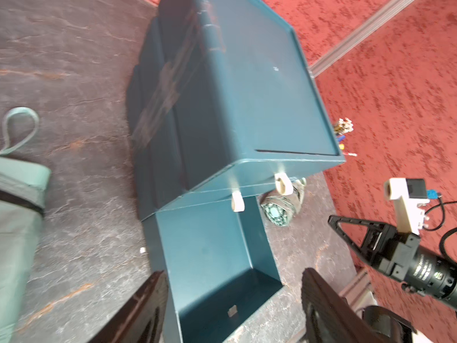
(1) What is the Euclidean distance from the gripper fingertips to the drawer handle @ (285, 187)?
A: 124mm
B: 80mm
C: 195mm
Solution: A
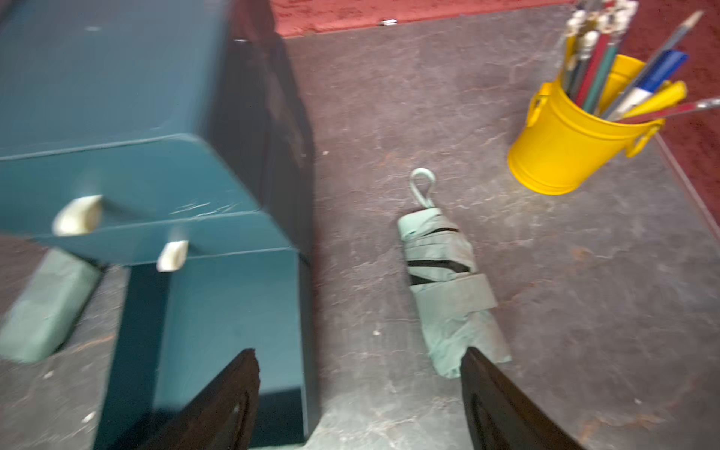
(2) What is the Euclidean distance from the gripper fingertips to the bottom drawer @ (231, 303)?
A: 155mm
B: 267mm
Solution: B
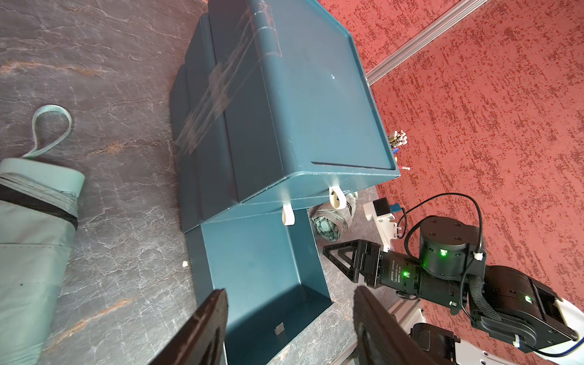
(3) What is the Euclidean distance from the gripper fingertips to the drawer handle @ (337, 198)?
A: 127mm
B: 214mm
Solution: A
